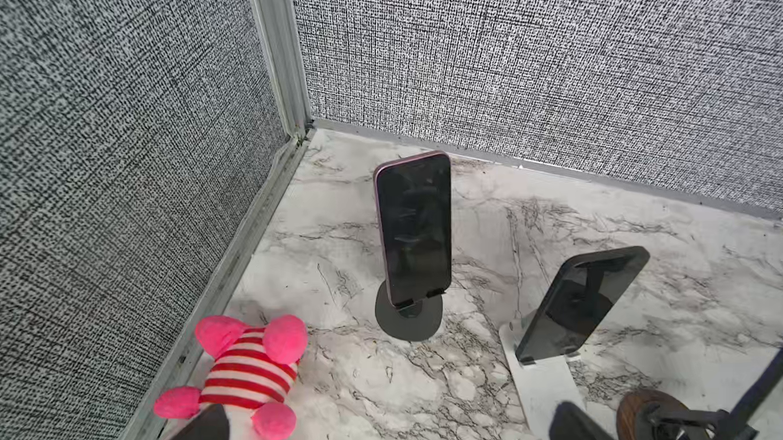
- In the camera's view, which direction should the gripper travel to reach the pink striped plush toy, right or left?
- Left
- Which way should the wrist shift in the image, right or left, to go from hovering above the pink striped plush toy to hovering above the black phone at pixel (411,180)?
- Right
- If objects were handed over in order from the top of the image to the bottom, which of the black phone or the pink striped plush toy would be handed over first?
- The black phone
